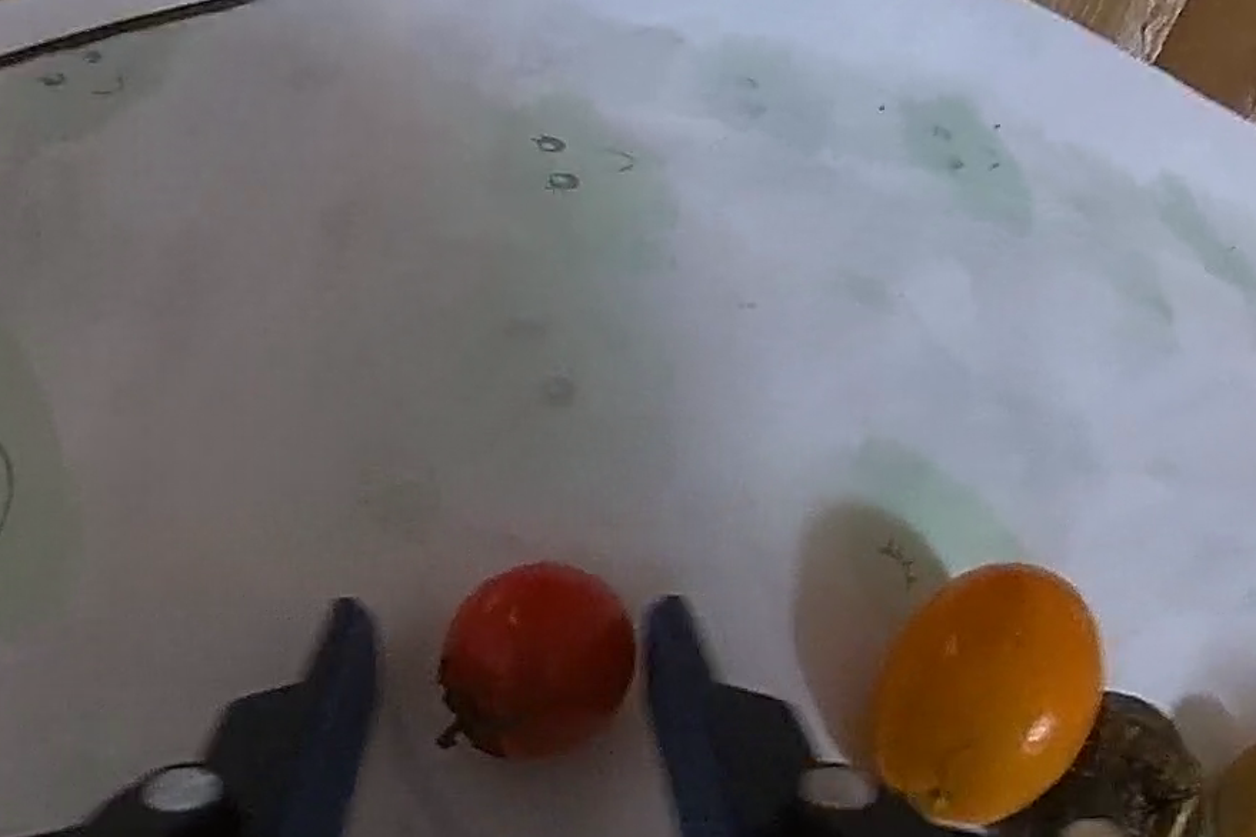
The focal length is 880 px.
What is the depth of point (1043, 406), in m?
0.18
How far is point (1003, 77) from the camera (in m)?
0.27
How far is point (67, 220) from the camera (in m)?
0.17
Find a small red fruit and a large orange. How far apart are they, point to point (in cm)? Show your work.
Small red fruit: at (537, 656), depth ≈ 11.0 cm
Large orange: at (990, 689), depth ≈ 10.6 cm
Gap in the image plane ≈ 6.5 cm
Depth gap = 11.0 − 10.6 = 0.4 cm
Total distance = √(gap in the image plane² + depth gap²) = √(6.5² + 0.4²) = 6.5 cm
